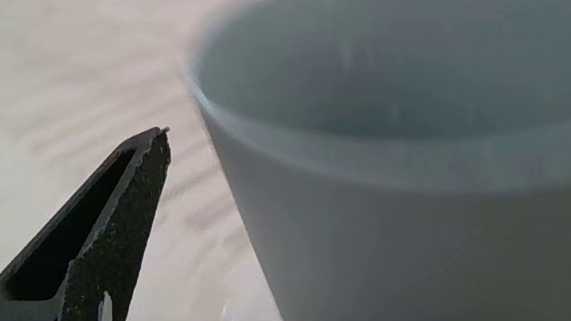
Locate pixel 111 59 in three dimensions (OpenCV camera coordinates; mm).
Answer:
(-119, -70, 363)

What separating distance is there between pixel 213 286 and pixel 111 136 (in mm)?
125

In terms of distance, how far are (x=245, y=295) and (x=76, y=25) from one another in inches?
12.12

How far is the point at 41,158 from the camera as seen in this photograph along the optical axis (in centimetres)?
27.5

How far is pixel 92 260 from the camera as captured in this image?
0.088m

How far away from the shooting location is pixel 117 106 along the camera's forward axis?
0.314 metres

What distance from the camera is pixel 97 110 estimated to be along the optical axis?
312 mm

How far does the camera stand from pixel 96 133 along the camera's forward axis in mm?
291

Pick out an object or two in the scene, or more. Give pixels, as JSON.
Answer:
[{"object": "cup", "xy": [448, 192]}]

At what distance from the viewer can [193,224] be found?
230 millimetres

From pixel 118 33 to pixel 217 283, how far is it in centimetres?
26.5

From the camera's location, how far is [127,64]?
0.355 m

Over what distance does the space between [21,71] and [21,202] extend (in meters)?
0.145

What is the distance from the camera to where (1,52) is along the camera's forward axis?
38.2 cm

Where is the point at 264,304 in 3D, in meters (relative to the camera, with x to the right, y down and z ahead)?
(-0.007, 0.054, 0.192)
